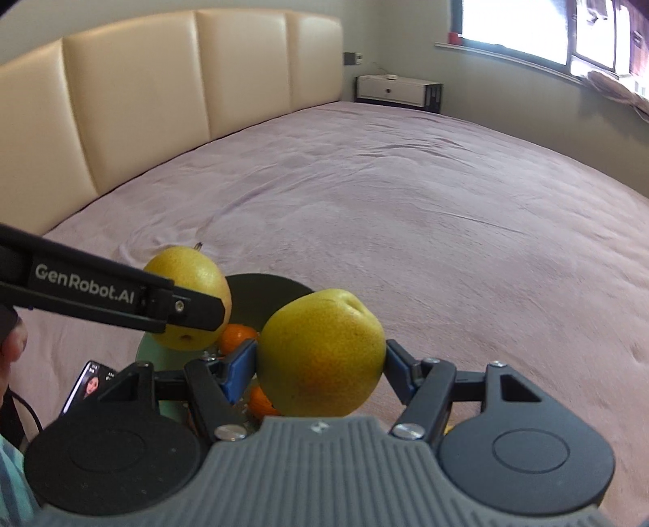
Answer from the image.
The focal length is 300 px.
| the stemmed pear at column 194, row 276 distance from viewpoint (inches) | 6 |
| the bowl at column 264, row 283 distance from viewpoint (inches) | 13 |
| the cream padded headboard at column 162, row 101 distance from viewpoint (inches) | 30 |
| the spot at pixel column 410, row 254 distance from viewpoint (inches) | 18 |
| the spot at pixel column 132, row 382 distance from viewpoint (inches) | 3 |
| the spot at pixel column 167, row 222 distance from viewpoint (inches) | 22 |
